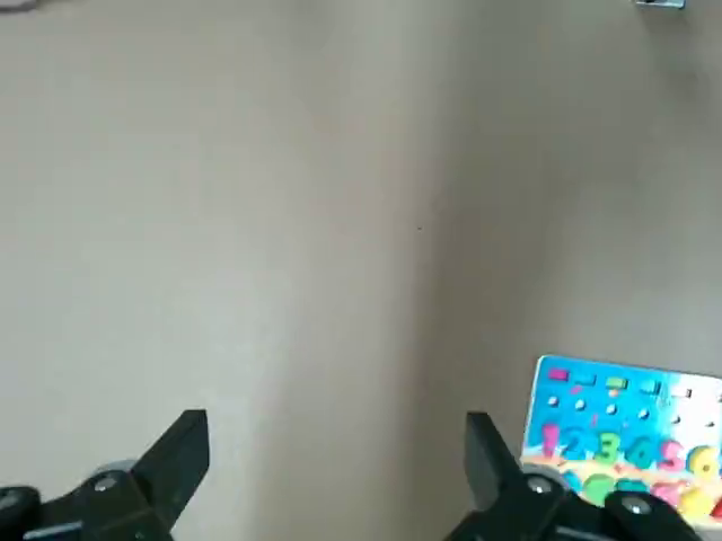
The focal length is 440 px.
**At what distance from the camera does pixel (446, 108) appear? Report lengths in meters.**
0.502

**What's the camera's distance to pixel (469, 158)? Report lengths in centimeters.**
50.5

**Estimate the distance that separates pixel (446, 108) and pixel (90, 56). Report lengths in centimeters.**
41.9

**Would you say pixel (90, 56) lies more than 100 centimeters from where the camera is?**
No

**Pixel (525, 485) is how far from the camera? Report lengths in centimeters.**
9.5

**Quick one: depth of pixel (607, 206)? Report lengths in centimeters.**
50.4

